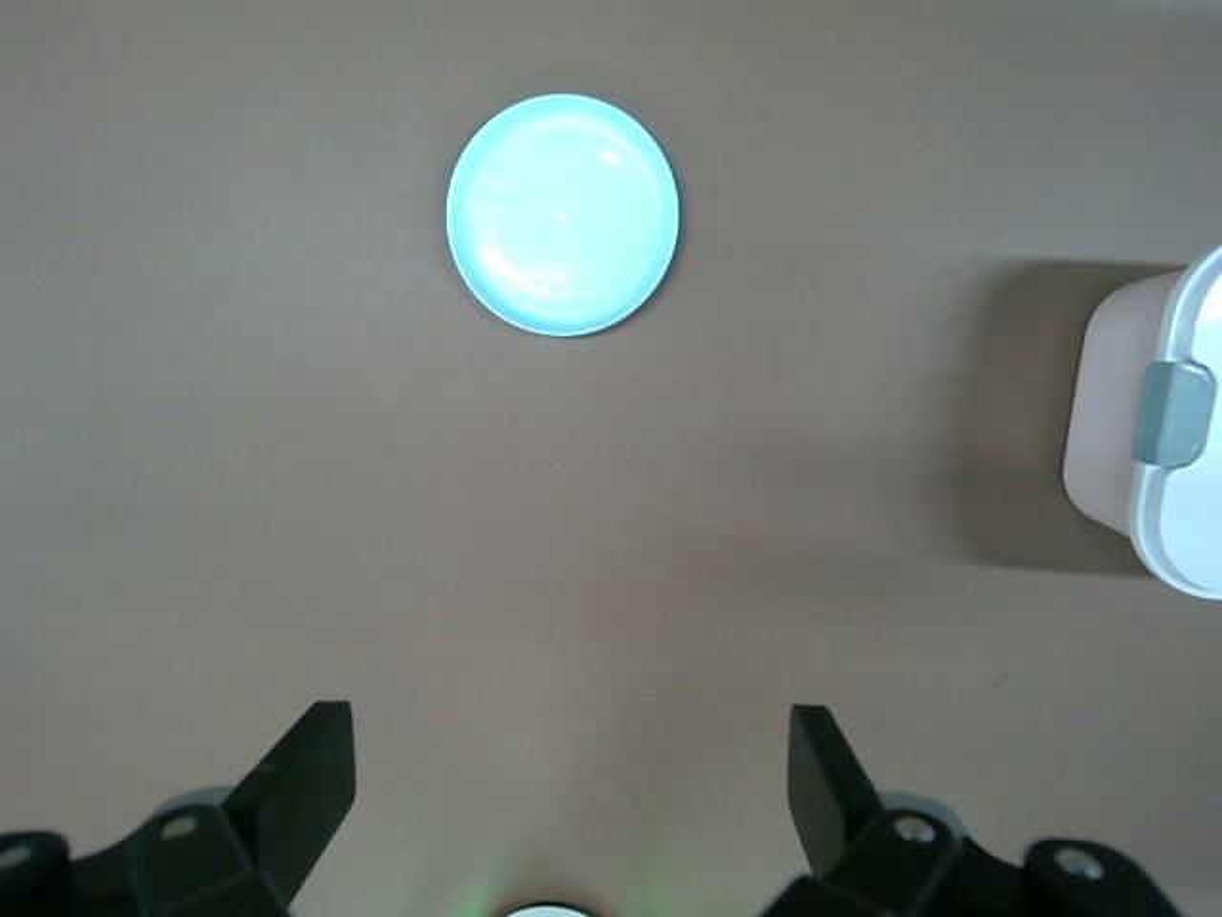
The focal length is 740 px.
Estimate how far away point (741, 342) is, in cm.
61.6
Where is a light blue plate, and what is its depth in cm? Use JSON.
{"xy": [562, 205], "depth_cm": 59.7}
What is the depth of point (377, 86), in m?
0.59
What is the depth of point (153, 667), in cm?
68.3
